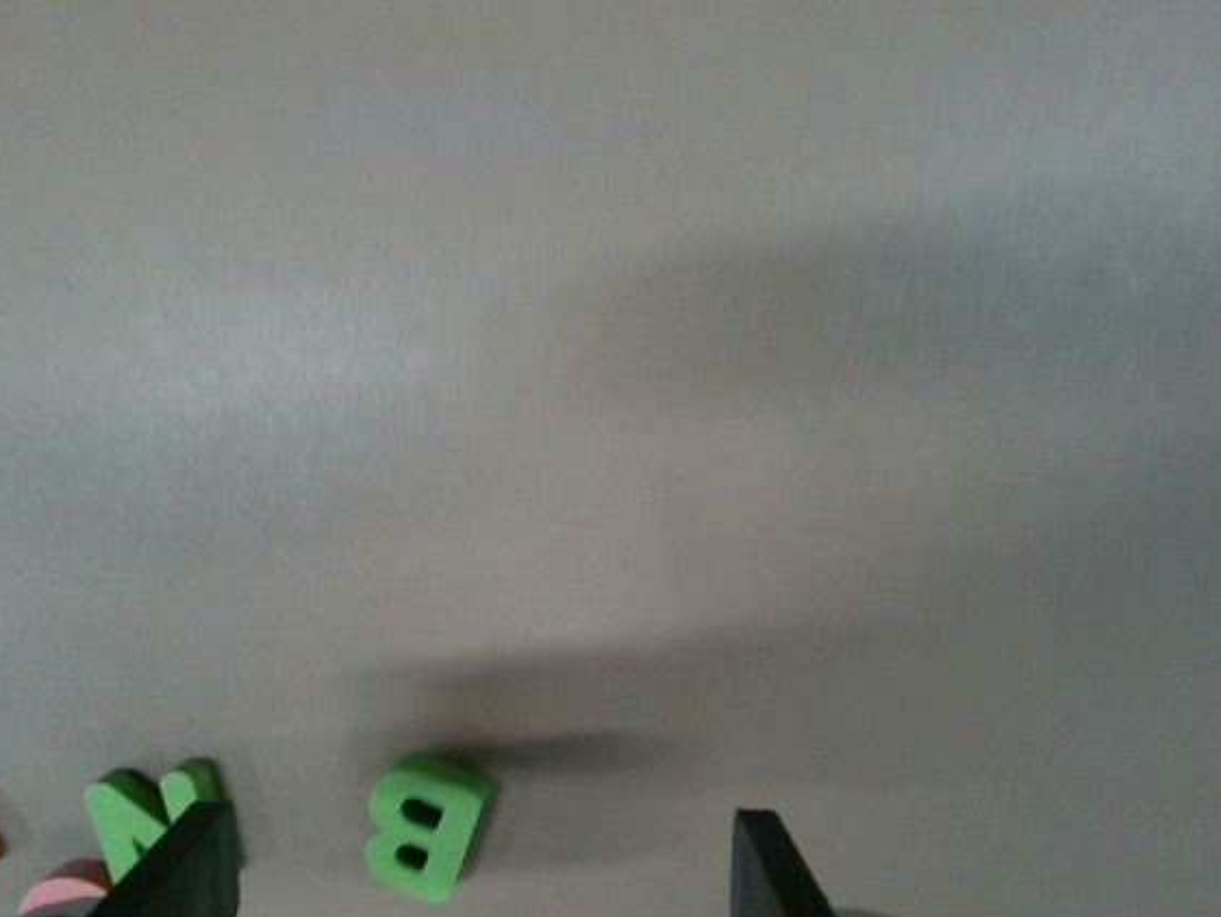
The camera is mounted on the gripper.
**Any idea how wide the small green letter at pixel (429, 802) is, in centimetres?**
2.5 cm.

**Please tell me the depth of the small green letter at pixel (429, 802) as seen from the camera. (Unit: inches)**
7.8 in.

